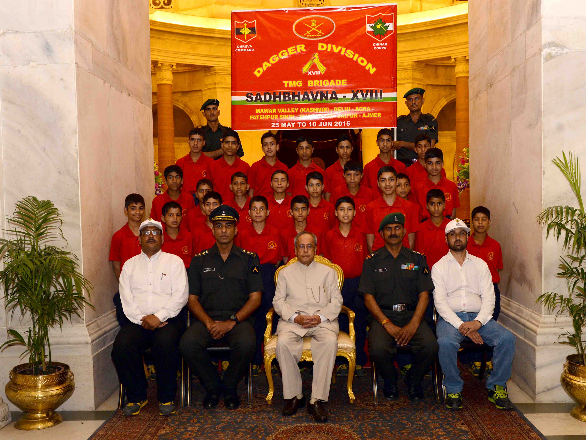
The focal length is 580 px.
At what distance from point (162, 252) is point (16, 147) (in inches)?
58.6

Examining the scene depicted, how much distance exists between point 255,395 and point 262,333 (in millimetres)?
616

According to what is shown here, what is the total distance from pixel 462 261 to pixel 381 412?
1.47 meters

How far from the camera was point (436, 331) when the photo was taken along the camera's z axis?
4.83 meters

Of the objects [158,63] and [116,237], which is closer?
[116,237]

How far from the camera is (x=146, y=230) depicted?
498 centimetres

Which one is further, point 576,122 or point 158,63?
point 158,63

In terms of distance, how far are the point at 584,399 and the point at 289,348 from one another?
222 centimetres

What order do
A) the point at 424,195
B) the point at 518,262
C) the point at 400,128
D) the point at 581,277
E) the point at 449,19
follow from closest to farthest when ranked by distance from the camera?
1. the point at 581,277
2. the point at 518,262
3. the point at 424,195
4. the point at 400,128
5. the point at 449,19

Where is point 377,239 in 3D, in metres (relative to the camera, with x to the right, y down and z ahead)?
(0.85, 0.19, 5.81)

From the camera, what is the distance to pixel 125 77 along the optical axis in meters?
6.08

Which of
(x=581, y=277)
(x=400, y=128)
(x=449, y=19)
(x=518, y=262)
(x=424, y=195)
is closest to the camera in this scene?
(x=581, y=277)

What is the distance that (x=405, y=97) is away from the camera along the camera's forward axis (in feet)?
25.7

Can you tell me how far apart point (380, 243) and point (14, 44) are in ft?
12.2

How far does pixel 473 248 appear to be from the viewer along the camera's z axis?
18.2ft

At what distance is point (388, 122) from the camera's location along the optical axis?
23.1 ft

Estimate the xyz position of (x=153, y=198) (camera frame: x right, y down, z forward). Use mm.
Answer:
(-1664, -258, 6907)

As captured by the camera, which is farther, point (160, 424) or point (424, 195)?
point (424, 195)

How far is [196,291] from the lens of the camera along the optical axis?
500 cm

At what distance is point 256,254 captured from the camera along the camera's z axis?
5.21m

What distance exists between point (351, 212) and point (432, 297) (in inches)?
43.5

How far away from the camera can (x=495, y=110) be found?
5.95m

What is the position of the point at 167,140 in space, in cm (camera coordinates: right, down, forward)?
(-322, -206, 1490)
